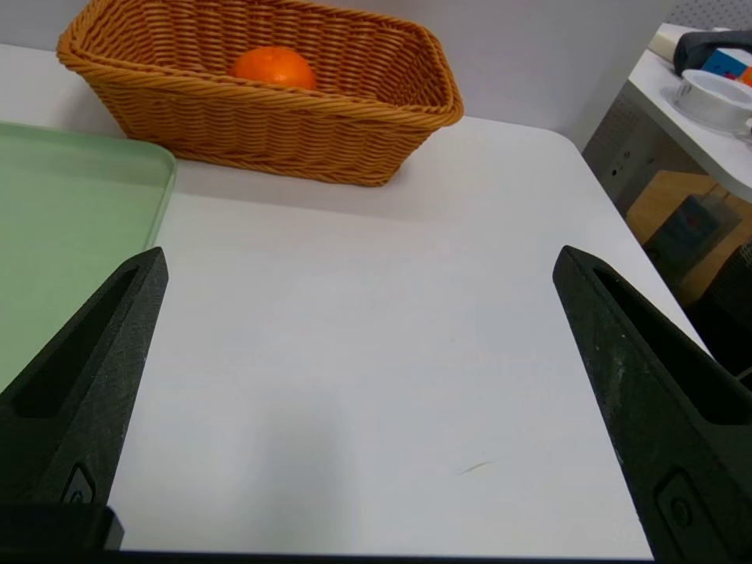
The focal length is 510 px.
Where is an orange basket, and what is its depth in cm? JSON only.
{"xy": [152, 49], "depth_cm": 48.2}
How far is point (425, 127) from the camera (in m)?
0.361
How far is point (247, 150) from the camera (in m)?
0.409
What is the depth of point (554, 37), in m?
0.507
